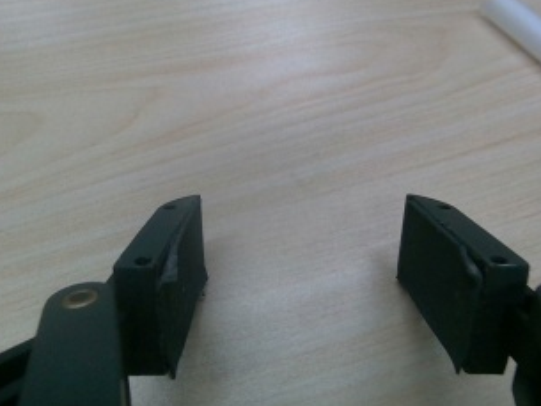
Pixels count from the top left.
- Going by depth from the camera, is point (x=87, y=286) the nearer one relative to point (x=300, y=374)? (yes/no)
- Yes
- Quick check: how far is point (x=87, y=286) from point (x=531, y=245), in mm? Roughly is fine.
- I'd say 124 millimetres.
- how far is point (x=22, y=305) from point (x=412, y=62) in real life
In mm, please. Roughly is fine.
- Just about 165 millimetres.
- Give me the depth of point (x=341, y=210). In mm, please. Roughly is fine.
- It's roughly 124 millimetres from the lens.
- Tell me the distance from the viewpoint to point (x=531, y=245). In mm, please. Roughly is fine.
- Looks like 119 millimetres.
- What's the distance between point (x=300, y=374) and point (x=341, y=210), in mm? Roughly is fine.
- Estimated: 51 millimetres.
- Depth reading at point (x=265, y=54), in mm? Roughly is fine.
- Close to 162 millimetres.
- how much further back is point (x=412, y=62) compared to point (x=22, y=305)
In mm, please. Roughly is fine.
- Something like 56 millimetres.
